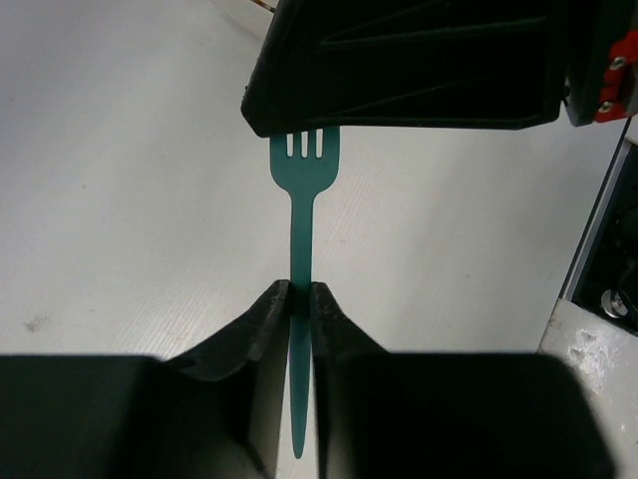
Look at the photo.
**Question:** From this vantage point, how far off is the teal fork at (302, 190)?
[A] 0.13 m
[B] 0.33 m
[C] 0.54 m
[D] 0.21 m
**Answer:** A

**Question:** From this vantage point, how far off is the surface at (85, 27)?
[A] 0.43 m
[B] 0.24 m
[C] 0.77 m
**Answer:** A

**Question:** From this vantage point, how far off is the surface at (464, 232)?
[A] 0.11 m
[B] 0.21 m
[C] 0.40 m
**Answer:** C

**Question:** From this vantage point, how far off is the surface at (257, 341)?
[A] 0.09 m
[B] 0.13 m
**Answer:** A

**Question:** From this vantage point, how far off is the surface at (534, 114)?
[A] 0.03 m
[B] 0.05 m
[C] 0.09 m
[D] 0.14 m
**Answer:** C

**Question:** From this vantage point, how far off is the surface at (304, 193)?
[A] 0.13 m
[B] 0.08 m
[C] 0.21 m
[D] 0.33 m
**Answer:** A

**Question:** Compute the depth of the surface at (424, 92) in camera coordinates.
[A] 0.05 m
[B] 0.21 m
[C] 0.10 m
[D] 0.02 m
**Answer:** C

